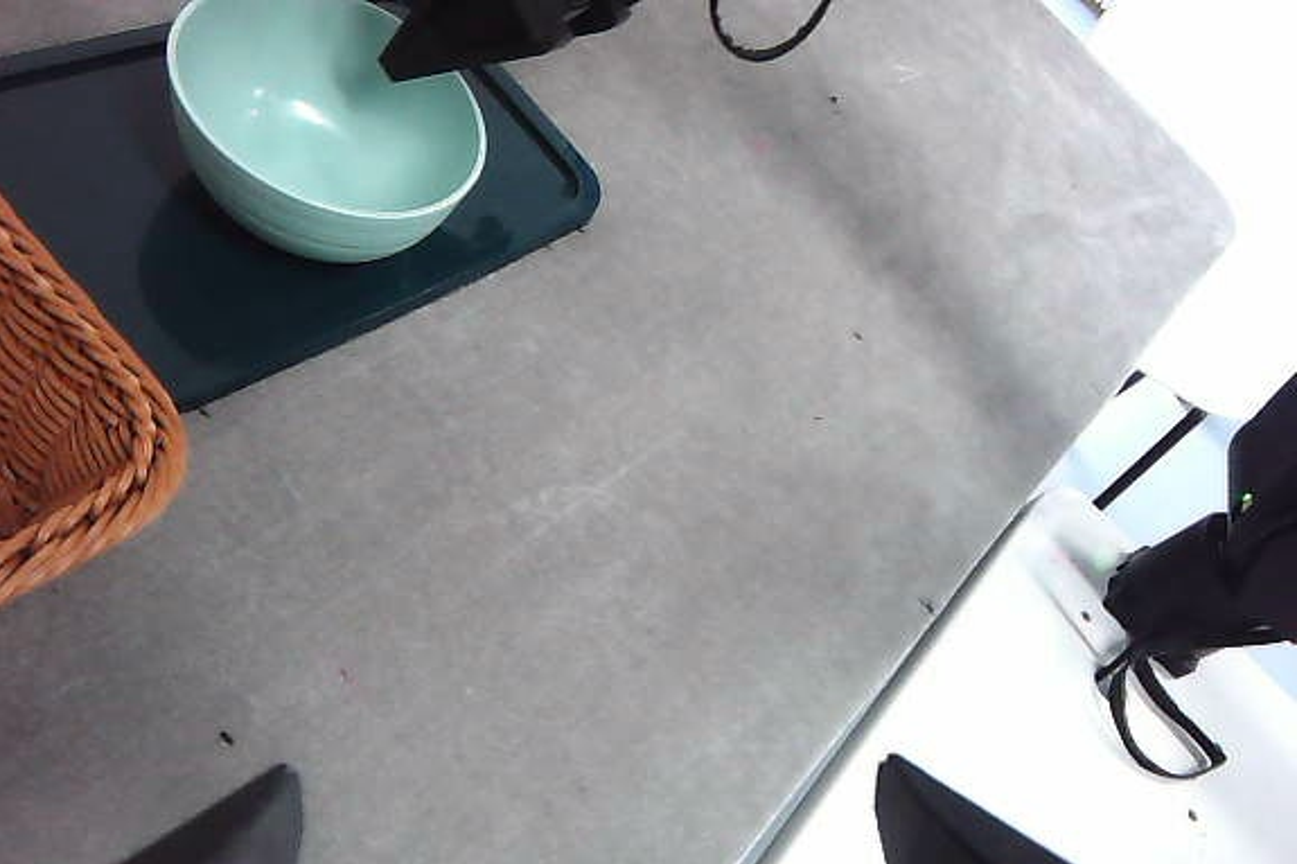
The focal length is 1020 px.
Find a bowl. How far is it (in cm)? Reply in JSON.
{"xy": [341, 163], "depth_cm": 45.3}
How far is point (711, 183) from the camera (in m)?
0.571
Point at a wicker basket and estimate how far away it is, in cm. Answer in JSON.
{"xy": [16, 438], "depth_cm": 32.1}
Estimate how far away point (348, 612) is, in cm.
36.5
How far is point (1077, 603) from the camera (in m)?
0.540
